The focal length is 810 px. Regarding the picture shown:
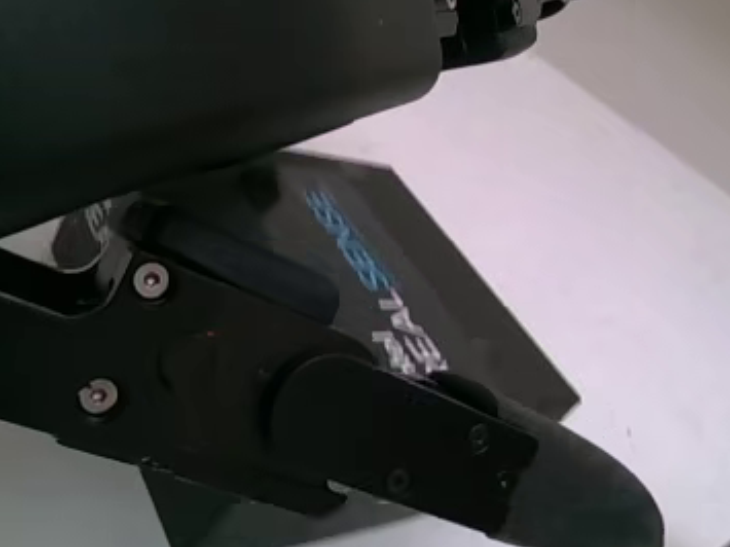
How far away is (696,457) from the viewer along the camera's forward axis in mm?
288

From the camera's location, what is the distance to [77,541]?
0.496 feet

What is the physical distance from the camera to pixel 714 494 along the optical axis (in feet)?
0.91

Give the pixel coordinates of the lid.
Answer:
(402, 311)

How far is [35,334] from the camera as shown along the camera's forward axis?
74 mm

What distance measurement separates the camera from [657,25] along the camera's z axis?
52.0 centimetres

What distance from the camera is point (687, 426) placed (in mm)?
299

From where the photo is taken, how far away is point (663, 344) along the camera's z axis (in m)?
0.34

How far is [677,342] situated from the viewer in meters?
0.34
